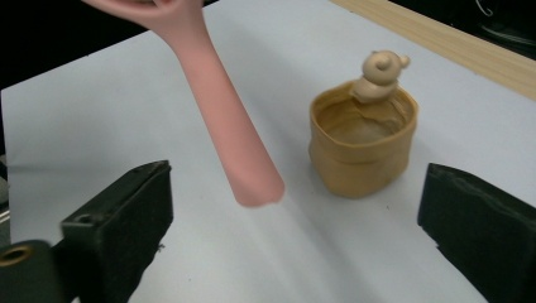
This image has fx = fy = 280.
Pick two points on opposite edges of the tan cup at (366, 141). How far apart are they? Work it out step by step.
Physical span ≈ 7.6 cm
Opposite edges: (311, 133), (410, 148)
Span in the image = √((410 − 311)² + (148 − 133)²) = 100 px
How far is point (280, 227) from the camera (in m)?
0.24
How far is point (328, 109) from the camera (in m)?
0.23
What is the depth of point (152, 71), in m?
0.40
